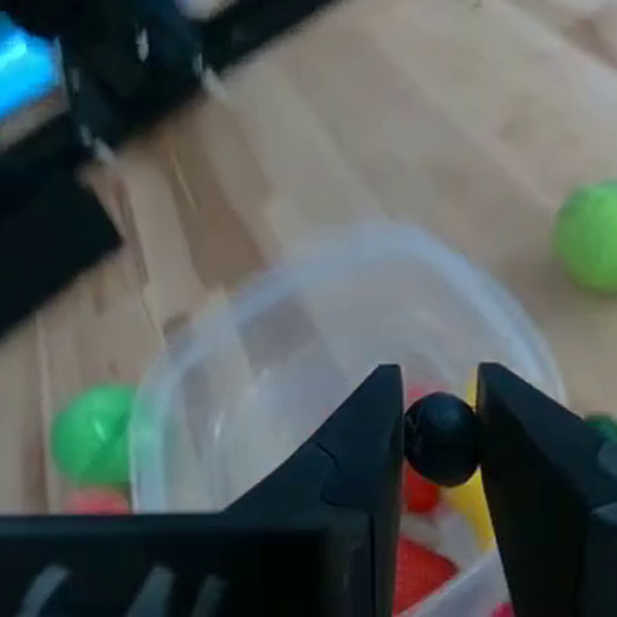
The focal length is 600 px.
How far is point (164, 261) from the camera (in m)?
0.403
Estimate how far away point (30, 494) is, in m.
0.329
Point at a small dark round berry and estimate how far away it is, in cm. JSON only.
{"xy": [441, 426], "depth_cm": 10.1}
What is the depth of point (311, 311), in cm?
33.4
